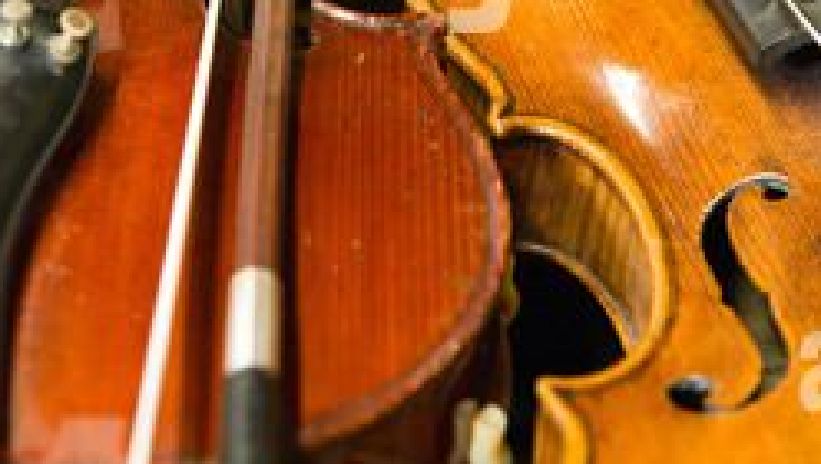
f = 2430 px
Question: Please tell me the depth of the violin f-hole at (739, 306) as seen from the camera. Answer in inches. Answer in a sentence.
Answer: The distance from the camera to the violin f-hole at (739, 306) comes out to 20.3 inches.

